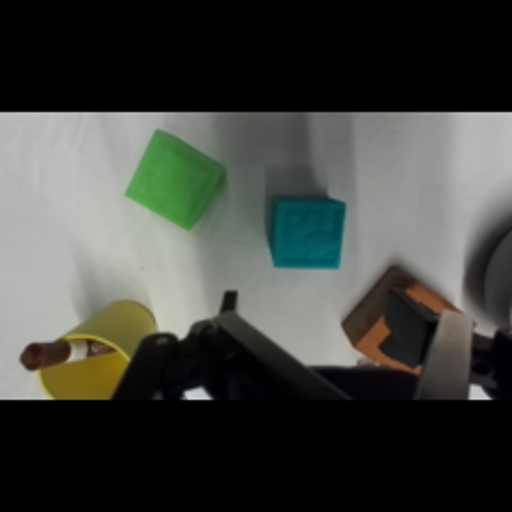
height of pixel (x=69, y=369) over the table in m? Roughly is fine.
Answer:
0.05 meters
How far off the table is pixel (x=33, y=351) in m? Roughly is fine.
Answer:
0.10 meters
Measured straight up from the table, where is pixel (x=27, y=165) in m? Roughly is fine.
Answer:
0.00 meters
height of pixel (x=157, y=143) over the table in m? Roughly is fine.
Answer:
0.05 meters
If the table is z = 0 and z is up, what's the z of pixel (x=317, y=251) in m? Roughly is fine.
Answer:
0.05 meters
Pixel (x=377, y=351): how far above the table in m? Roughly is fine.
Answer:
0.04 meters
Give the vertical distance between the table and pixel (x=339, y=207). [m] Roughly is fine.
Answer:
0.05 meters
